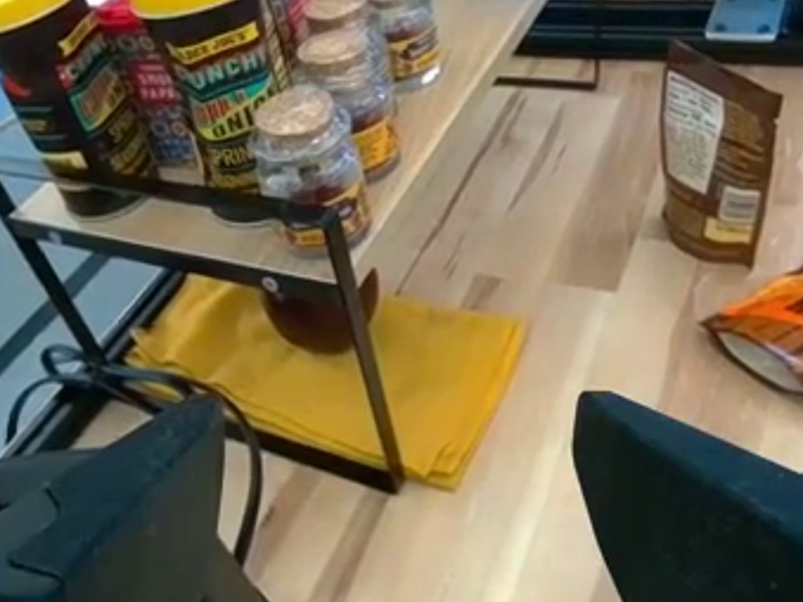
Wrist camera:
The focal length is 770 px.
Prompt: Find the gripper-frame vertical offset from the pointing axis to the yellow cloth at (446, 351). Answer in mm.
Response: 124 mm down

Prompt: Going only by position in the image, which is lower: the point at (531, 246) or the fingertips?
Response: the fingertips

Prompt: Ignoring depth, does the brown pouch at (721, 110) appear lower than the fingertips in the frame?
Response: no

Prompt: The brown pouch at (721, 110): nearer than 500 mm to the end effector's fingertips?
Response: yes

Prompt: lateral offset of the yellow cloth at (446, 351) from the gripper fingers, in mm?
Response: 65 mm right

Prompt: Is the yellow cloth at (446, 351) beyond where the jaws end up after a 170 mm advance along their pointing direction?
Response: yes

